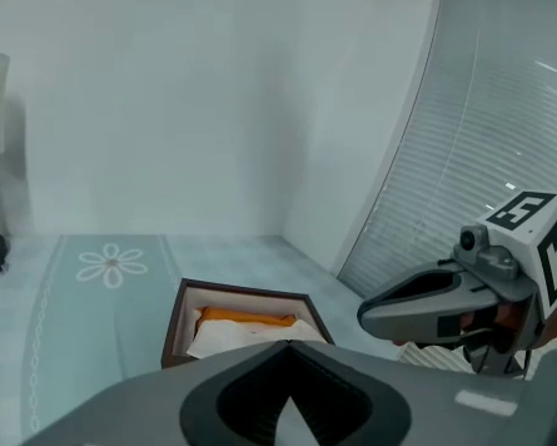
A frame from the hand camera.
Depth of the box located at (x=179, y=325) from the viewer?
~17.3 centimetres.

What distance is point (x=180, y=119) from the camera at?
~43.3 centimetres.

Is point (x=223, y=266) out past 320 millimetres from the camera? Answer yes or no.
Yes.

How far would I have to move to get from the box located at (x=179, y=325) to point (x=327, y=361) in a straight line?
~17.5 centimetres.

